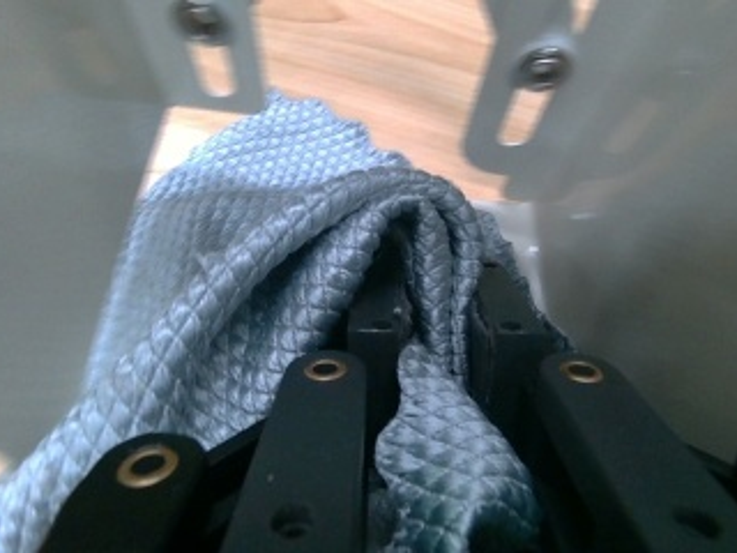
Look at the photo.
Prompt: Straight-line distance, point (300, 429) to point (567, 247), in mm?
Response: From point (300, 429) to point (567, 247) it is 91 millimetres.

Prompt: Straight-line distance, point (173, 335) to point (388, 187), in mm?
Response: From point (173, 335) to point (388, 187) it is 45 millimetres.

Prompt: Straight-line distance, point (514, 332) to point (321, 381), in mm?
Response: From point (514, 332) to point (321, 381) it is 31 millimetres.

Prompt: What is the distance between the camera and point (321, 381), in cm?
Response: Relative to the camera, point (321, 381) sits at a depth of 7.1 centimetres.

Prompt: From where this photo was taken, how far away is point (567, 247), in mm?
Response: From where the picture was taken, point (567, 247) is about 126 millimetres away.

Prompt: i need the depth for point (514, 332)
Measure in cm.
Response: The camera is separated from point (514, 332) by 7.8 centimetres.

